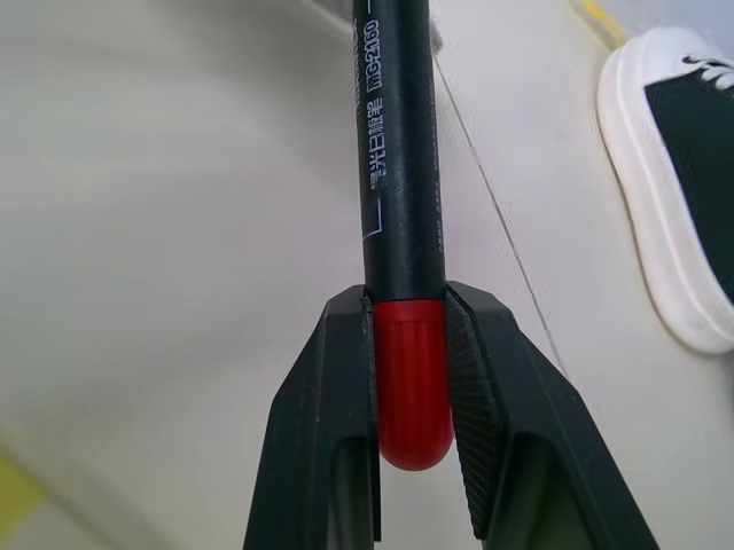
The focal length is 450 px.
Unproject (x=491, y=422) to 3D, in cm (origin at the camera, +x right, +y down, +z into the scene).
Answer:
(1.8, 2.0, 6.1)

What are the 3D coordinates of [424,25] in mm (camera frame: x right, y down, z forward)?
(14, -53, 96)

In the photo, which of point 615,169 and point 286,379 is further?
point 615,169

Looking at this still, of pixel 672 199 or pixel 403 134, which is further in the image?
pixel 672 199

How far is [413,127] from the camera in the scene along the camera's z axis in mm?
91

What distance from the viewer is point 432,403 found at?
3.33 inches

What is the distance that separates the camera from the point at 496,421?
6.1 cm

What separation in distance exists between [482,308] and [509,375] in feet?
0.05

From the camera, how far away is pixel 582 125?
0.34m

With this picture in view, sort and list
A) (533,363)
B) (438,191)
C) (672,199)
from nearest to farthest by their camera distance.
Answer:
(533,363)
(438,191)
(672,199)

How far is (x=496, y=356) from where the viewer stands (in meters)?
0.07

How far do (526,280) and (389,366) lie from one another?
0.20m

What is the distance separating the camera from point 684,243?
0.958 ft

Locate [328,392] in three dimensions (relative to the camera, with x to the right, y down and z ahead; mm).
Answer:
(-5, 17, 64)

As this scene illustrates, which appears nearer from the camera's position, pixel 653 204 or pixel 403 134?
pixel 403 134

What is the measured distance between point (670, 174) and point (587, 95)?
0.330 feet

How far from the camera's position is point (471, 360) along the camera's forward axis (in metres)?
0.07

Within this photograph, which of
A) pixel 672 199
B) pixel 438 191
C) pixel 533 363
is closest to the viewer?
pixel 533 363

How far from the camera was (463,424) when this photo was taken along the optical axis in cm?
7.6

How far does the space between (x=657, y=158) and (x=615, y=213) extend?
0.145 ft

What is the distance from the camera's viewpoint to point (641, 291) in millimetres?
311

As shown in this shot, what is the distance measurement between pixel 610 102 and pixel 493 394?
34.1cm
